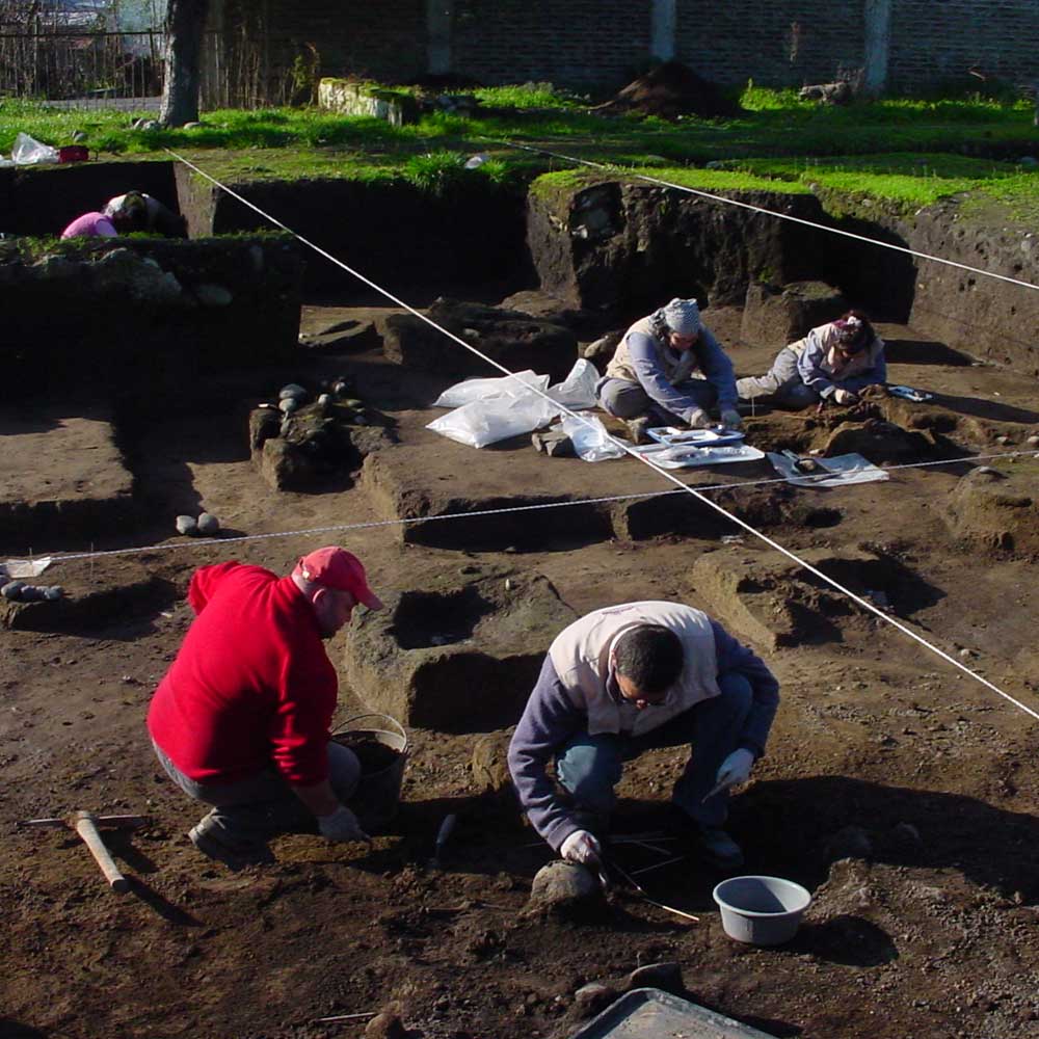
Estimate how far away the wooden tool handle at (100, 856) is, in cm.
383.2
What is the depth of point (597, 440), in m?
7.54
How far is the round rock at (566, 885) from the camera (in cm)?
363.3
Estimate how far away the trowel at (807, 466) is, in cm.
732.4
